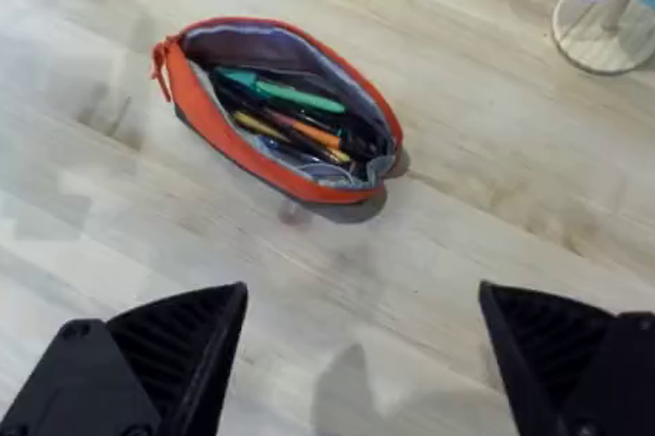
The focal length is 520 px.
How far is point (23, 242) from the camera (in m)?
0.483
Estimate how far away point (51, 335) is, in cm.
45.9
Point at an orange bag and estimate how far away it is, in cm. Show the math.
Pixel: (266, 44)
Endpoints: (178, 35), (386, 174)
Span in the image = √((386 − 178)² + (174 − 35)²) = 250 px
True span ≈ 20.5 cm
Depth = focal length × true span ÷ span in the image = 520 × 20.5 ÷ 250 = 42.6 cm
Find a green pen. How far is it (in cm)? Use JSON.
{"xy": [269, 90], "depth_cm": 47.3}
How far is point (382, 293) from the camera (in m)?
0.453
